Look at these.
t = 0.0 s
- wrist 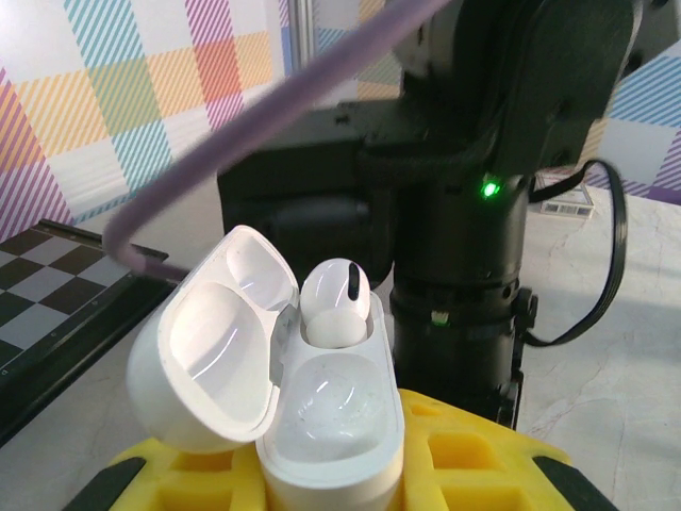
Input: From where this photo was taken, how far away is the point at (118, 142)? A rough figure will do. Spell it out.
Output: twenty-three inches
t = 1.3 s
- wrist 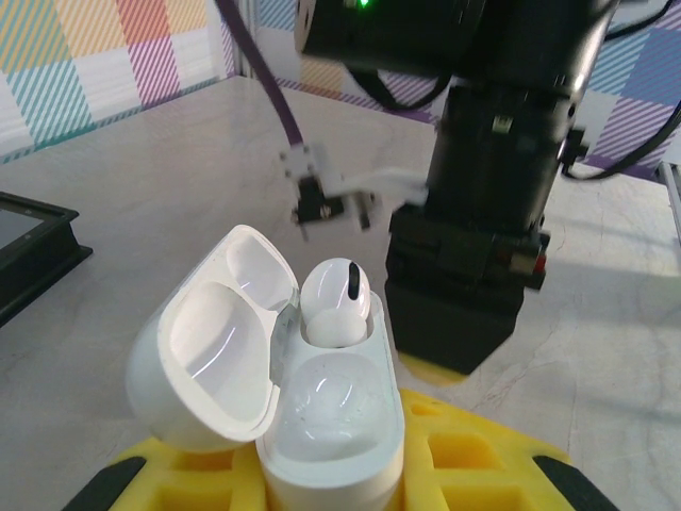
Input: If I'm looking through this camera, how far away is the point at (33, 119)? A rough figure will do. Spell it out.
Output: twenty inches
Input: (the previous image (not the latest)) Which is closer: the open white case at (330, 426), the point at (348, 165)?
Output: the open white case at (330, 426)
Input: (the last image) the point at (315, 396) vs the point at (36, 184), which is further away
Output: the point at (36, 184)
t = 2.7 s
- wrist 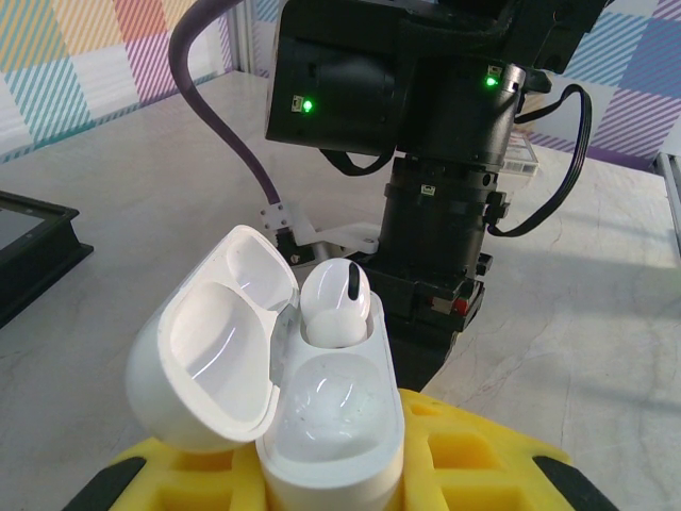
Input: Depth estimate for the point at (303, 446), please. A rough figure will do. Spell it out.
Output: two inches
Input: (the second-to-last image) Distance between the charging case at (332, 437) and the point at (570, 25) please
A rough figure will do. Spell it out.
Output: seven inches
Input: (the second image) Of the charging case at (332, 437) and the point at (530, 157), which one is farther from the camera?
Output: the point at (530, 157)
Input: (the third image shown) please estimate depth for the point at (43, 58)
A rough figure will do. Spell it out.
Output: twenty inches
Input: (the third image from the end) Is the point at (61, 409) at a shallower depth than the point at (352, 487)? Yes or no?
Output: no
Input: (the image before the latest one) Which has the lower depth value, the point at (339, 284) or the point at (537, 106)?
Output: the point at (339, 284)
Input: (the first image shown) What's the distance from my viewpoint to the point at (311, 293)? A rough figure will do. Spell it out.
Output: three inches
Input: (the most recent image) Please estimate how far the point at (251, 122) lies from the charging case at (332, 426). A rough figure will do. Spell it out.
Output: twenty-three inches
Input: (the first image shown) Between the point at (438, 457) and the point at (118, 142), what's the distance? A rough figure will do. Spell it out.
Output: twenty-five inches
